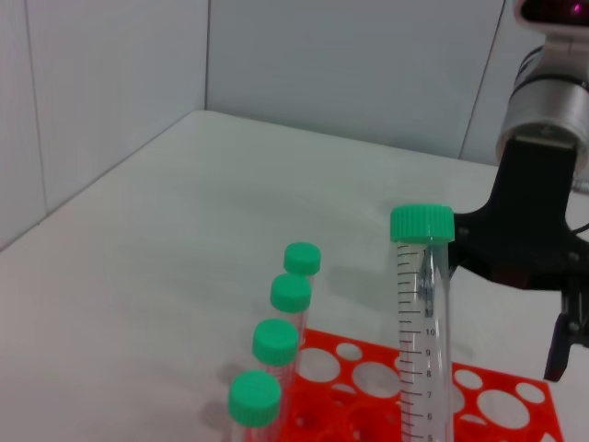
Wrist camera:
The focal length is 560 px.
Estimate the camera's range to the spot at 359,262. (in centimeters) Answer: The depth is 53.1 centimeters.
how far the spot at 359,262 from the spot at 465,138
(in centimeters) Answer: Looks like 35.4 centimeters.
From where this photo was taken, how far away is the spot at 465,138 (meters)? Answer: Approximately 0.792 meters.
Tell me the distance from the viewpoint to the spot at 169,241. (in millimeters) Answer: The camera is 519 millimeters from the spot at 169,241.
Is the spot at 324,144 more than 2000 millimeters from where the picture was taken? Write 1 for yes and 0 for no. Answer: 0
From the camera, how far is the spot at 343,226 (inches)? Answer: It's 23.2 inches away.
